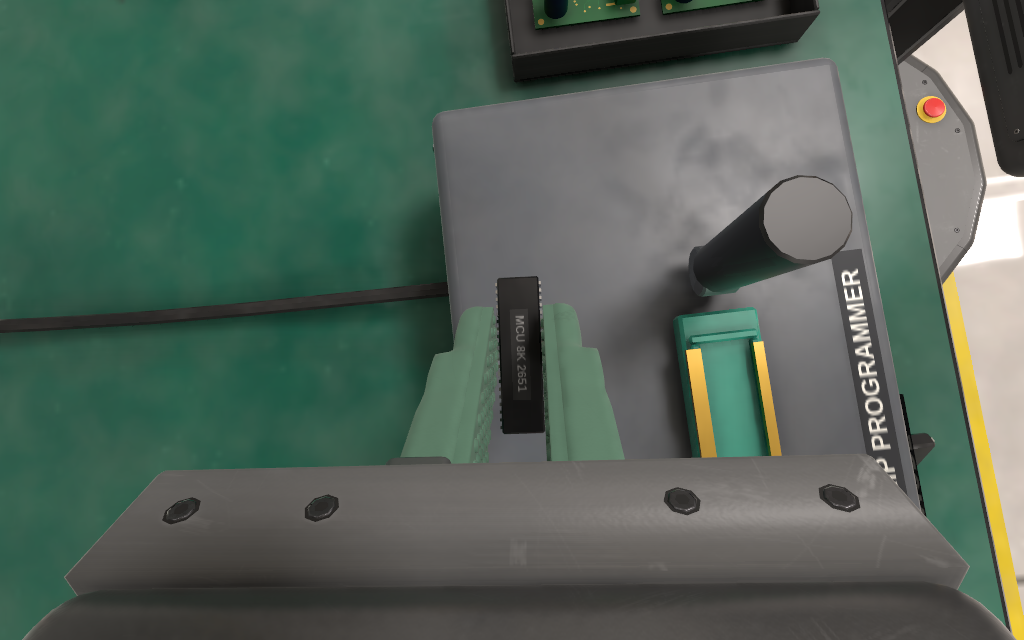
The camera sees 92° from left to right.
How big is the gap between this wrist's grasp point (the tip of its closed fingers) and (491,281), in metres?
0.076

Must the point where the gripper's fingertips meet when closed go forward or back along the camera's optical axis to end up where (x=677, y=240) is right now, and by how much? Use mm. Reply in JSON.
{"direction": "forward", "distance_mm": 68}

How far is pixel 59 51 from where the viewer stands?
1.187 ft

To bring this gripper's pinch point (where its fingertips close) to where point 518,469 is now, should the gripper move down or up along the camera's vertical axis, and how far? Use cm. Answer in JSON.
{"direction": "down", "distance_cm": 1.9}

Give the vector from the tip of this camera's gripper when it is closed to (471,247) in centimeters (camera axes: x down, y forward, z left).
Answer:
(-3.9, 7.4, 2.2)

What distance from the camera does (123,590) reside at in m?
0.062

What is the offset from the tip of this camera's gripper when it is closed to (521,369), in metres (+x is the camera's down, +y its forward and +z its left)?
(0.012, 0.000, -0.001)

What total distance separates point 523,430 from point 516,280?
0.163 feet

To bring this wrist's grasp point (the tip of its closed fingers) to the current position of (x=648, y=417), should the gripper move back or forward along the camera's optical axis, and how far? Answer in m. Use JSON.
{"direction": "forward", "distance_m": 0.061}

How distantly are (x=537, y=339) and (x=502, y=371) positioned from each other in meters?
0.016

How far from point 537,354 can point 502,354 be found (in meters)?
0.012

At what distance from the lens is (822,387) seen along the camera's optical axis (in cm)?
22.2

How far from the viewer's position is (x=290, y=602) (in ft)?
0.188

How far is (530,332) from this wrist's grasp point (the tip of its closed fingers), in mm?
4

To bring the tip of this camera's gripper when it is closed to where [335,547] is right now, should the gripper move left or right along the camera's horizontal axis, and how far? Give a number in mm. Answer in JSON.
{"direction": "left", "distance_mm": 25}

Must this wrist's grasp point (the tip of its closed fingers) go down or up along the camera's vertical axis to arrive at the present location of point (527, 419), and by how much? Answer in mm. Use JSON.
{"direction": "down", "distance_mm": 29}

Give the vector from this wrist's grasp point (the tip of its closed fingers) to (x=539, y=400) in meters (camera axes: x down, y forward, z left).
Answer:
(0.022, -0.001, -0.007)

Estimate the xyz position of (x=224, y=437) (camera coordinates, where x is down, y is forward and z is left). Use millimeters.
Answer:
(78, 328, 191)

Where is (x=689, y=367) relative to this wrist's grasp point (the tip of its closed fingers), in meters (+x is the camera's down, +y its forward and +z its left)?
(0.016, 0.045, -0.072)

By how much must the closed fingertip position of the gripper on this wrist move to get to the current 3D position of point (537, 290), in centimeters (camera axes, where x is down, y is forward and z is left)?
(-1.4, 0.2, -0.6)
